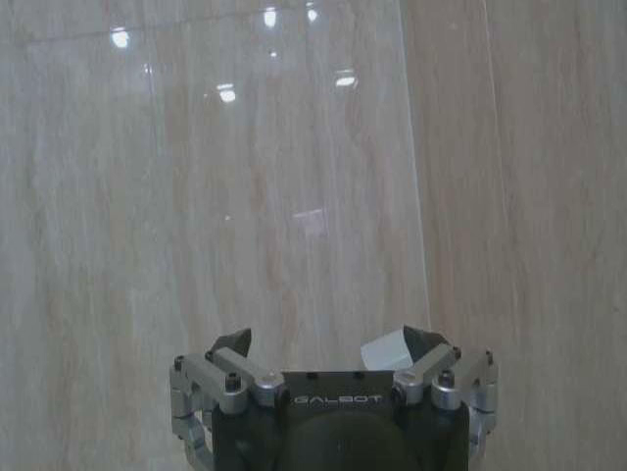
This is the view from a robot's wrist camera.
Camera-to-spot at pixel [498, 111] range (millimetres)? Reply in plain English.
331 mm from the camera.
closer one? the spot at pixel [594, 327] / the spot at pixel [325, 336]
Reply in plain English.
The spot at pixel [594, 327], it seems.
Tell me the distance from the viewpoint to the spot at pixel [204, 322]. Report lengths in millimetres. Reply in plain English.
537 mm.
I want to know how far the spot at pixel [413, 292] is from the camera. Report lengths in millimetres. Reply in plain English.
That's 548 mm.
